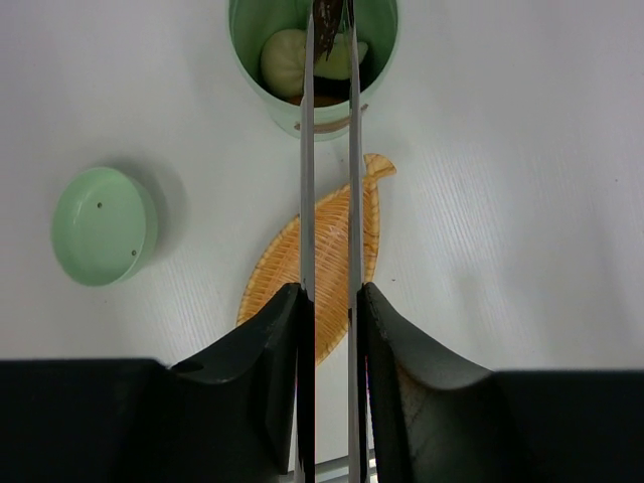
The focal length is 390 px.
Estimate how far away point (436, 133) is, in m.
0.392
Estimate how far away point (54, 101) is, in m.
0.384
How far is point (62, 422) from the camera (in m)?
0.032
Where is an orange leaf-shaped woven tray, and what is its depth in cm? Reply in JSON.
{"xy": [277, 272], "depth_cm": 39.4}
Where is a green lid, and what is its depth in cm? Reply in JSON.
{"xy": [104, 223], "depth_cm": 39.2}
